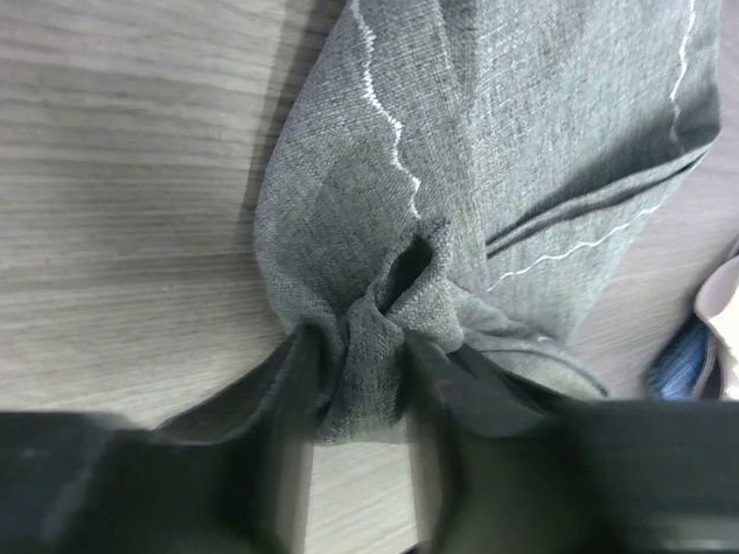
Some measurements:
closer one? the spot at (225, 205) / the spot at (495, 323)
The closer one is the spot at (225, 205).
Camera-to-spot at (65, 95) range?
Around 9.6 centimeters.
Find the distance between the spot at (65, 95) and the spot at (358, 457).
roughly 19.2 centimeters
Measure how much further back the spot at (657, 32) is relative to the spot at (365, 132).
Estimated 6.9 centimeters.
